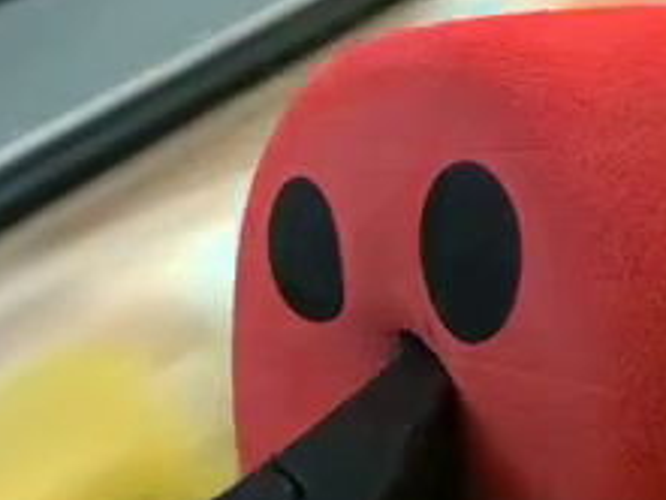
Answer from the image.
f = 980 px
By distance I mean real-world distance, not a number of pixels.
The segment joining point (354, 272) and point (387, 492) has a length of 3.6 cm.
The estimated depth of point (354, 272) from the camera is 10.6 cm.
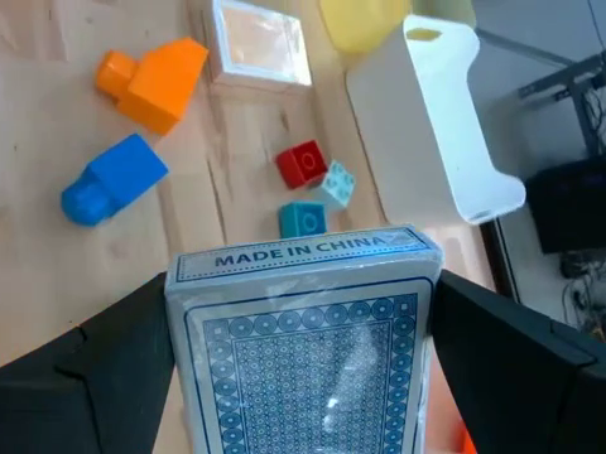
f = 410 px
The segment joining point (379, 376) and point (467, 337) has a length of 2.5 cm.
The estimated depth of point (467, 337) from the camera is 8.8 cm.
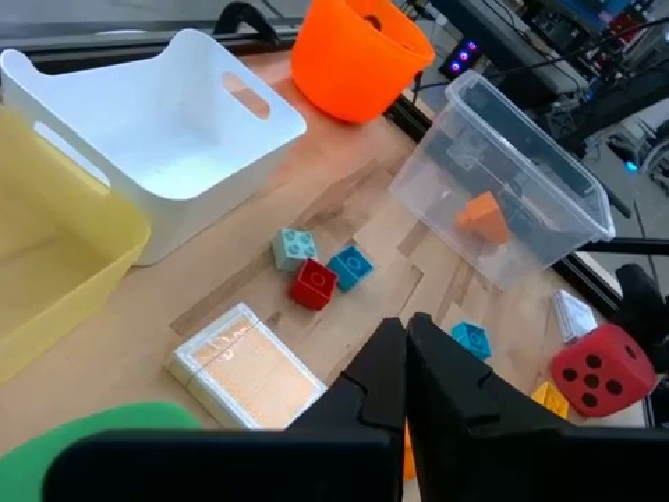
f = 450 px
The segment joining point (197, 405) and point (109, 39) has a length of 35.4 cm.
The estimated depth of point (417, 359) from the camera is 8.3 cm.
